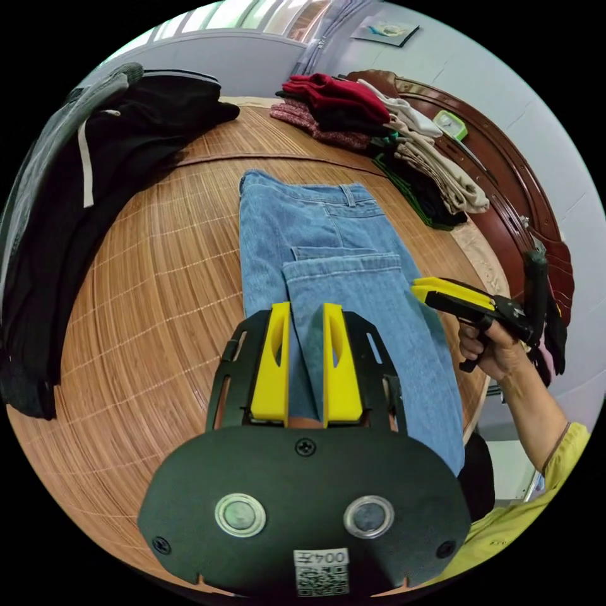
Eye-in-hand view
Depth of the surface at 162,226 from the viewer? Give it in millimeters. About 208 millimeters.
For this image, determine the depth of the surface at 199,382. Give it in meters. Depth: 0.168 meters.
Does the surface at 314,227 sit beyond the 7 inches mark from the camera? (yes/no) Yes.
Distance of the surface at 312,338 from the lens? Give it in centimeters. Around 20.3 centimeters.
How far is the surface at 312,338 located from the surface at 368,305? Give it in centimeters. Close to 10.3 centimeters.
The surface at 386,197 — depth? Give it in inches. The camera is 19.1 inches from the surface at 386,197.
